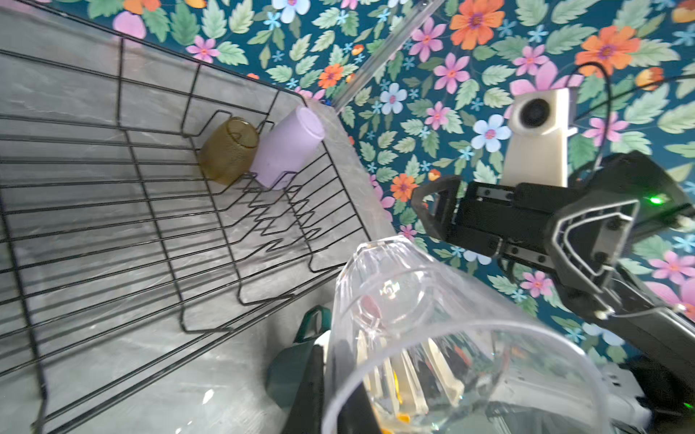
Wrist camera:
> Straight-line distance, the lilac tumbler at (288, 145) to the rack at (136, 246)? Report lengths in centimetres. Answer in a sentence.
The real-world distance between the lilac tumbler at (288, 145) and the rack at (136, 246) is approximately 23.7 centimetres.
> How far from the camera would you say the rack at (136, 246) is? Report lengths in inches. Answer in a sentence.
Measured from the camera, the rack at (136, 246) is 11.5 inches away.
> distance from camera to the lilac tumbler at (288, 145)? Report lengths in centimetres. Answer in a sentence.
The lilac tumbler at (288, 145) appears at a camera distance of 38.6 centimetres.
